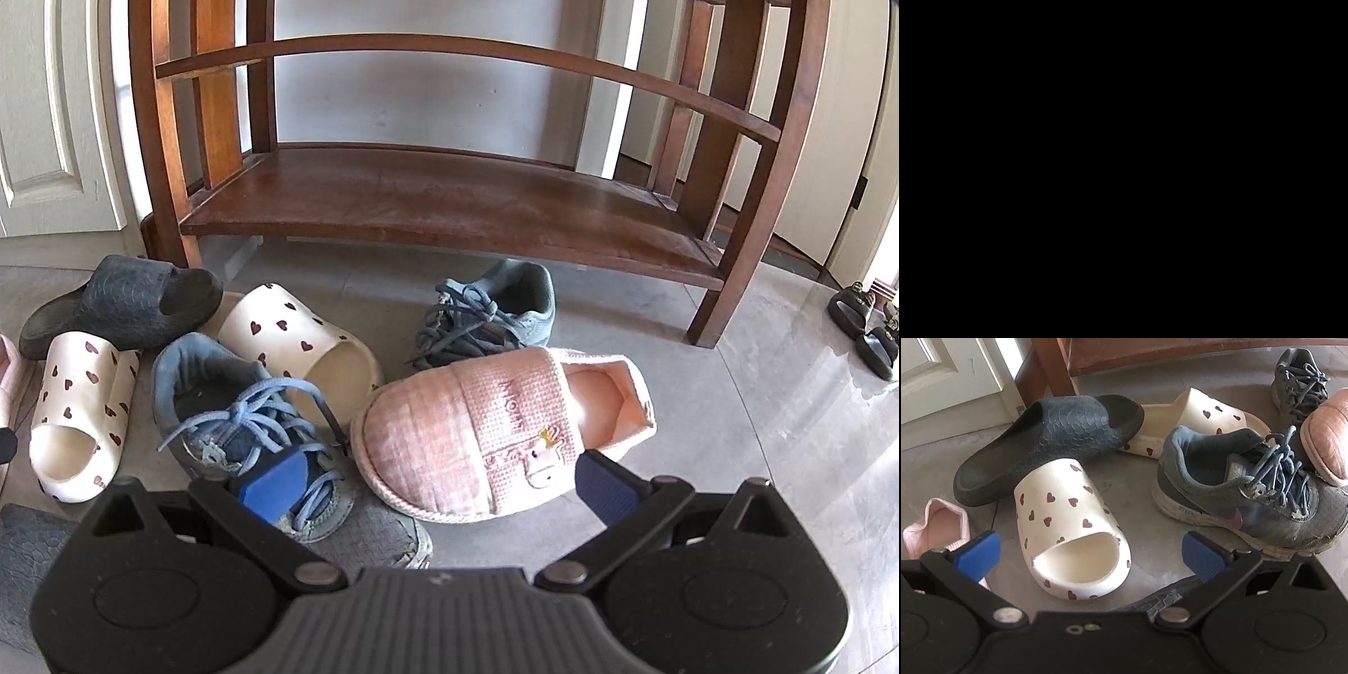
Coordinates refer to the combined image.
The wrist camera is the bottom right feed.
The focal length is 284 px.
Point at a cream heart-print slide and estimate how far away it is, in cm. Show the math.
Position in the image: (1069, 526)
Edges: (1033, 470), (1100, 596)
Size in the image = sqrt((1100 - 1033)^2 + (596 - 470)^2) = 143 px
Actual size ≈ 14.0 cm
Depth = focal length * actual size / size in the image = 284 * 14.0 / 143 = 27.8 cm
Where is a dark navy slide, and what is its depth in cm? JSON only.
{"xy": [1046, 445], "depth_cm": 31.0}
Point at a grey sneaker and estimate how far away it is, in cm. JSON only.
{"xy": [1250, 490], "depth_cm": 21.6}
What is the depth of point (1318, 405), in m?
0.271
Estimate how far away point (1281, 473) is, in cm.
21.5
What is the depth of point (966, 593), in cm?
6.7
